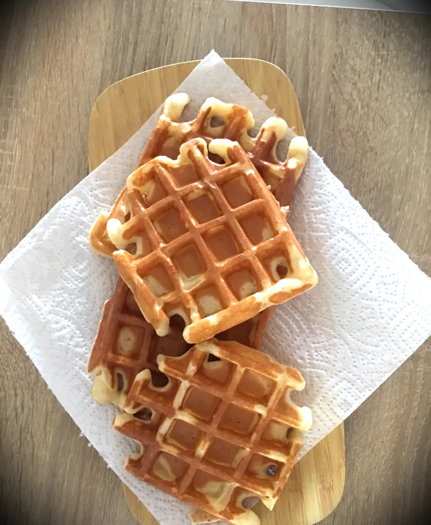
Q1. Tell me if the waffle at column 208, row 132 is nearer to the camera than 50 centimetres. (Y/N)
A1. Y.

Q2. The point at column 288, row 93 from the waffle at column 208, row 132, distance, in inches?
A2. About 2 inches.

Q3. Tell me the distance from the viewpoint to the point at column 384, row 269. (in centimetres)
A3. About 38 centimetres.

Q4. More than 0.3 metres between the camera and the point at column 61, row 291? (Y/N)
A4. Y.

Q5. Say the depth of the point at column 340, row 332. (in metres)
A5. About 0.38 metres.

